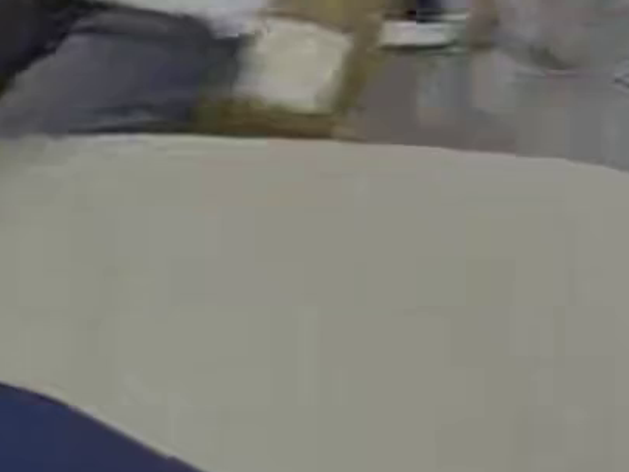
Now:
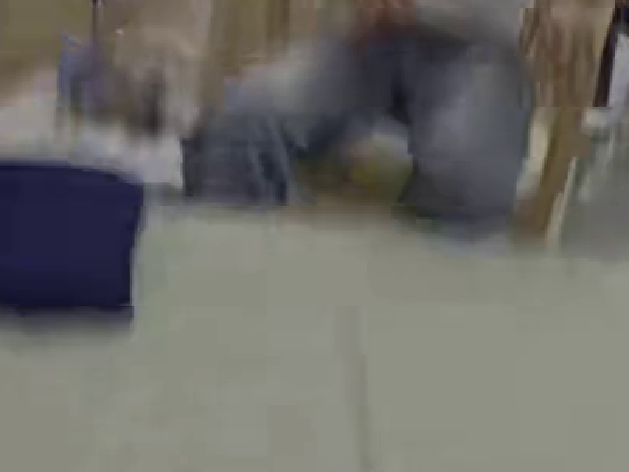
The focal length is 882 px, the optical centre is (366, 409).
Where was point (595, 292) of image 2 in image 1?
[378, 197]
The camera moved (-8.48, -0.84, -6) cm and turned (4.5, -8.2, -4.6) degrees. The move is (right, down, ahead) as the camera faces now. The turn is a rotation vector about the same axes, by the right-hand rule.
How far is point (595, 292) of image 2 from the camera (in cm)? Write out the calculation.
Same point in image 1: (378, 197)
Lens distortion: too large to triangulate
Estimated depth ≈ 80.9 cm
